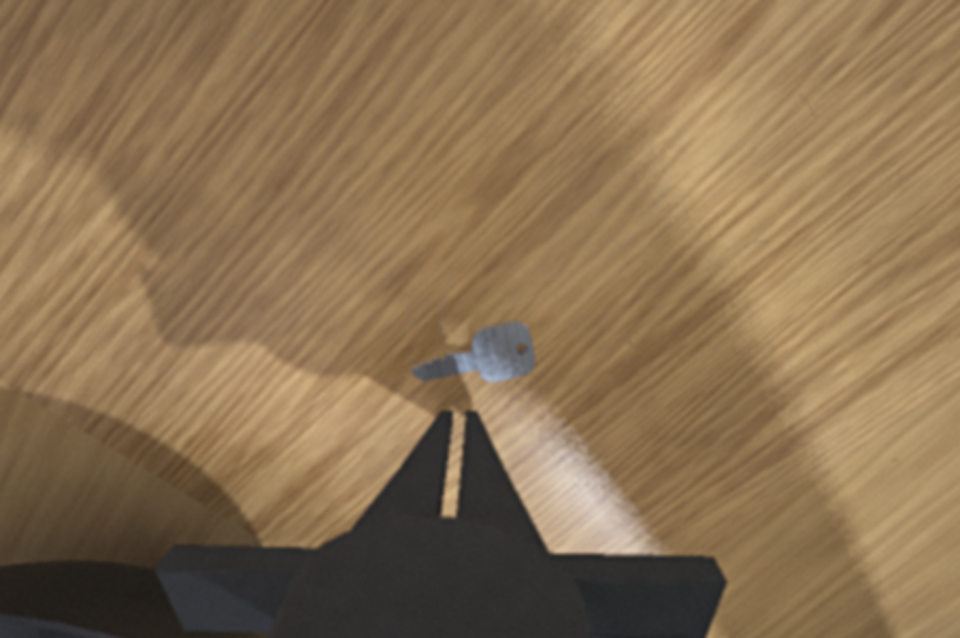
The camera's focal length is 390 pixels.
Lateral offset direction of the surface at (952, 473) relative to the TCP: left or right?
right
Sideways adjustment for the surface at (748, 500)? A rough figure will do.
5 in to the right
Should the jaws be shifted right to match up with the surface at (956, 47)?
yes
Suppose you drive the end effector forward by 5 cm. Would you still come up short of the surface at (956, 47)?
no
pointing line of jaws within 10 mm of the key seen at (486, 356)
no
